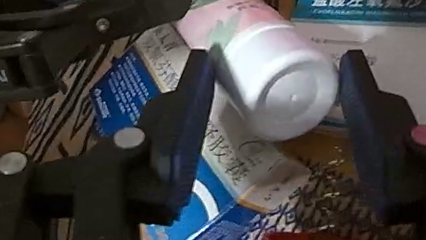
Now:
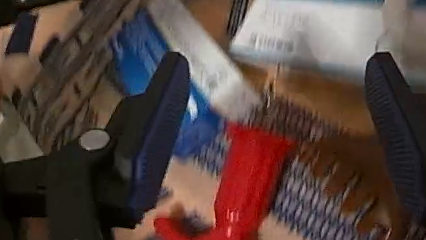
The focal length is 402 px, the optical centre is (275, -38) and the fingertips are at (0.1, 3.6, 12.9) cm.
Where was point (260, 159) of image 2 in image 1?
out of view
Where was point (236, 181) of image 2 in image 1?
out of view
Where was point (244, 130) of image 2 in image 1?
[291, 238]
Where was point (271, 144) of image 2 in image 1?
out of view
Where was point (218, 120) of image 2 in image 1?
[251, 216]
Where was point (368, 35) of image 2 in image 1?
out of view
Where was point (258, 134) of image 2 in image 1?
out of view
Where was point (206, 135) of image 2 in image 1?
[235, 235]
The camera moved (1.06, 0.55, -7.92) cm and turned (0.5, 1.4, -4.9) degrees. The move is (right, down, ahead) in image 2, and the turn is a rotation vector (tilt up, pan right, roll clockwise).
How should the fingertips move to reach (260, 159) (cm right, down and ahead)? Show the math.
Same point in image 1: out of view, so can't triangulate
Depth by eye ≈ 16.5 cm
Right of the camera ≈ -0.7 cm
Down from the camera ≈ 8.9 cm
From the fingertips = (right, down, depth) − fingertips = (-0.7, 8.9, 16.5) − (0.1, 3.6, 12.9) = (-0.8, 5.3, 3.6) cm
Would the fingertips close on that exact spot? no
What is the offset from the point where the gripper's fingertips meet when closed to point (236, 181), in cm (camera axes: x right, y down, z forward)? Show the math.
Same point in image 1: out of view, so can't triangulate
Depth by eye ≈ 16.1 cm
Right of the camera ≈ -1.8 cm
Down from the camera ≈ 9.9 cm
From the fingertips = (right, down, depth) − fingertips = (-1.8, 9.9, 16.1) − (0.1, 3.6, 12.9) = (-1.9, 6.3, 3.2) cm
Would the fingertips close on that exact spot? no
